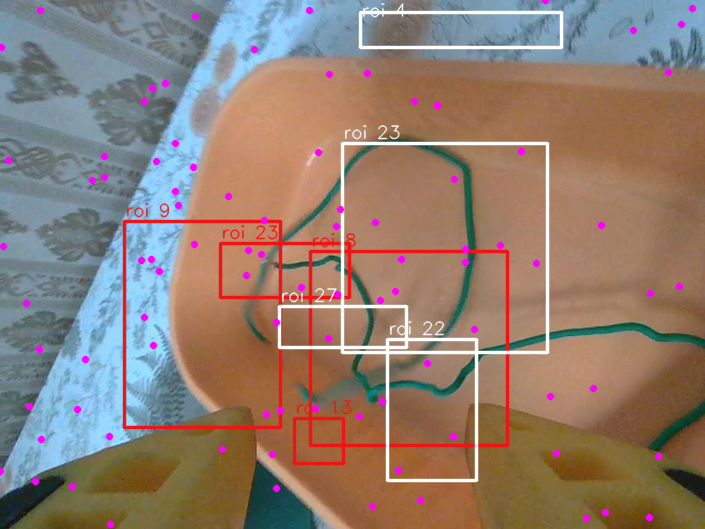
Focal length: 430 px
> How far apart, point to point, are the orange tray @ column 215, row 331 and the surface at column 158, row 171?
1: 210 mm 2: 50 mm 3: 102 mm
1
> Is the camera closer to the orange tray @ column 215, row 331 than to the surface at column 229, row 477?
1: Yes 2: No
2
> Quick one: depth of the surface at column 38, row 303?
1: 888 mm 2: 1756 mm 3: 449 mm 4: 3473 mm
3
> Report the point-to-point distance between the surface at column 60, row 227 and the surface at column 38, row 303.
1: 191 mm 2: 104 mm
2
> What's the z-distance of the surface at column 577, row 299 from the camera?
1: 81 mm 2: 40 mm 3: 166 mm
3
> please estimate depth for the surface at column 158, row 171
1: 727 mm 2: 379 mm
2
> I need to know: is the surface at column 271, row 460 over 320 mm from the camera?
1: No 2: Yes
1
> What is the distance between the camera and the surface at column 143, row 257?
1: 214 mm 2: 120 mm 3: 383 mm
3
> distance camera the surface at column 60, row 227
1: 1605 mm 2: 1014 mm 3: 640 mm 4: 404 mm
4
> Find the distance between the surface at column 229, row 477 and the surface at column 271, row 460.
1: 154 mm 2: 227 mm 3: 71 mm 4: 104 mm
4
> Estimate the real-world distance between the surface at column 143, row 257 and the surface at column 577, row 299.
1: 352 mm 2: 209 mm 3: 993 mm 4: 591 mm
1
